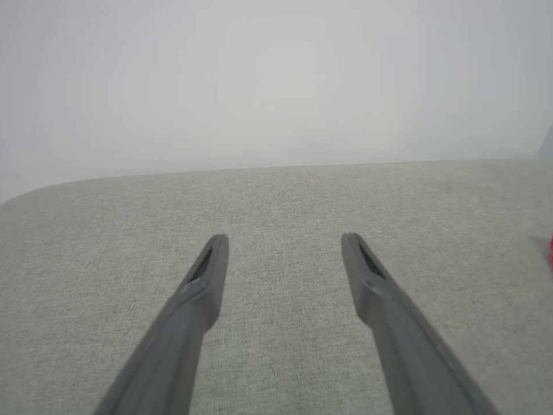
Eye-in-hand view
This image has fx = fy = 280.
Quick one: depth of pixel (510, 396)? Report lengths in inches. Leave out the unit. 6.0
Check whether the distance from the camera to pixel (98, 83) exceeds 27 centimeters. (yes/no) Yes.
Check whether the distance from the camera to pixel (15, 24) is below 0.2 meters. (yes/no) No.
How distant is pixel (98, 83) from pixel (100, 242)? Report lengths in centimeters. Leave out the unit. 33.2
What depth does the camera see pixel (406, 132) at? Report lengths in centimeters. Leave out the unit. 57.8
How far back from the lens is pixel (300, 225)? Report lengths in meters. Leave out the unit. 0.272
